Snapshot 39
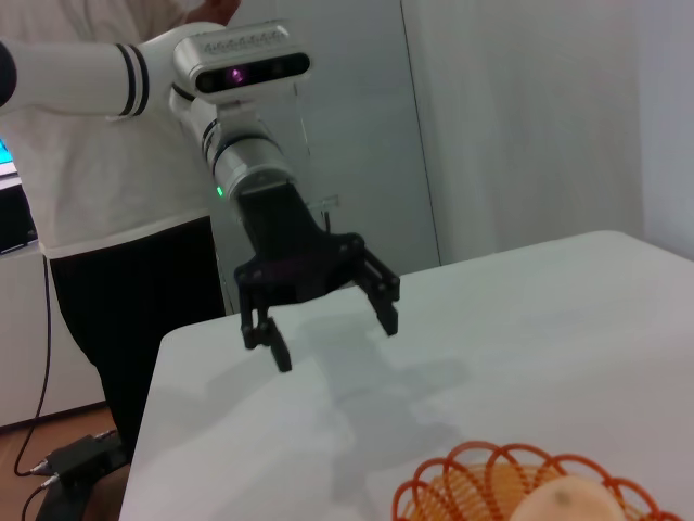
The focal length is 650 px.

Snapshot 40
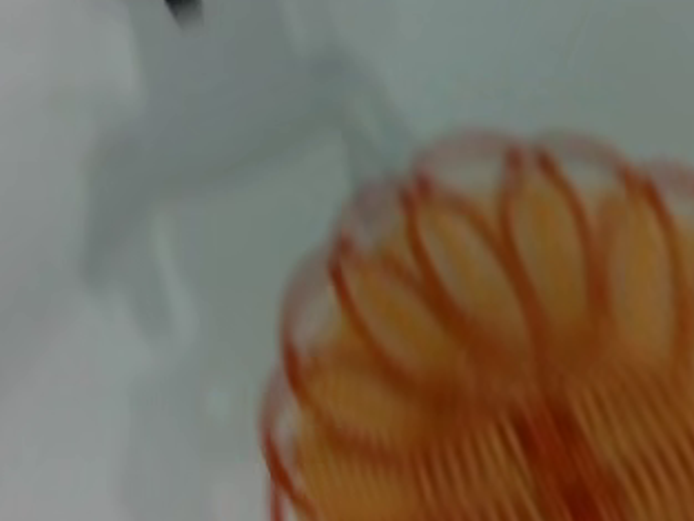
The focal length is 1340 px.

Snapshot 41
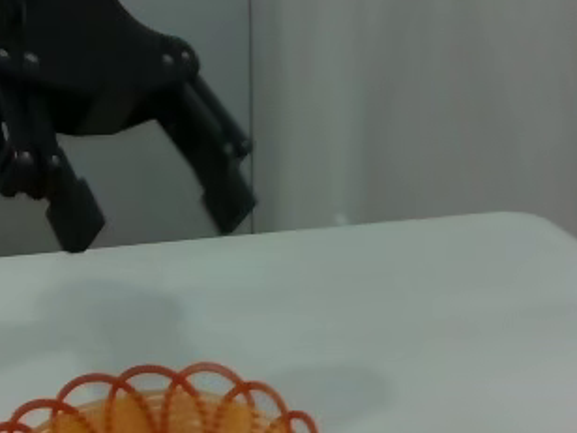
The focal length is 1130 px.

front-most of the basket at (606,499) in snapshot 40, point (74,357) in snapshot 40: The basket at (606,499) in snapshot 40
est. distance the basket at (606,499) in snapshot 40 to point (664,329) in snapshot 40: 5 cm
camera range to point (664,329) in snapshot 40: 34 cm
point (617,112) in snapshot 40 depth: 43 cm
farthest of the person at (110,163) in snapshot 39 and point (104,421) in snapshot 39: Point (104,421) in snapshot 39
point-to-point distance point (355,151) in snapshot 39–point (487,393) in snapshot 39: 145 cm
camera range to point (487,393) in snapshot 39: 56 cm
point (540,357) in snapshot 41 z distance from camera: 68 cm
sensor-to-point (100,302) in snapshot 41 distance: 72 cm
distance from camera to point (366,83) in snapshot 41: 132 cm
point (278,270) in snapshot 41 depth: 78 cm
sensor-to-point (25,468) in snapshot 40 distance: 40 cm
